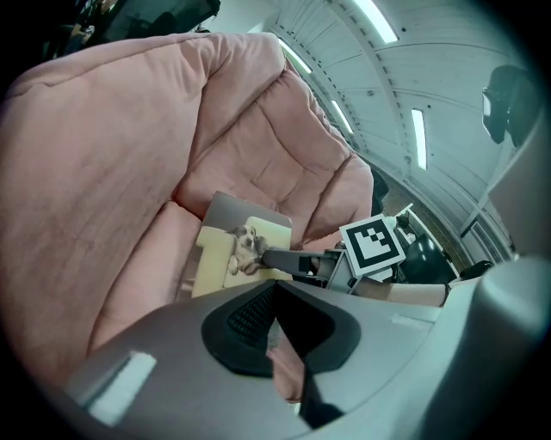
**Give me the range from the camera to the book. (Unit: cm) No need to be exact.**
approximately 20 centimeters

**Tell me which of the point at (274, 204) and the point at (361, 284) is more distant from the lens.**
the point at (274, 204)

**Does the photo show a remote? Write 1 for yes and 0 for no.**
0

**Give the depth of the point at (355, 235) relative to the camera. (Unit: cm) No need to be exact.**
approximately 14 centimeters

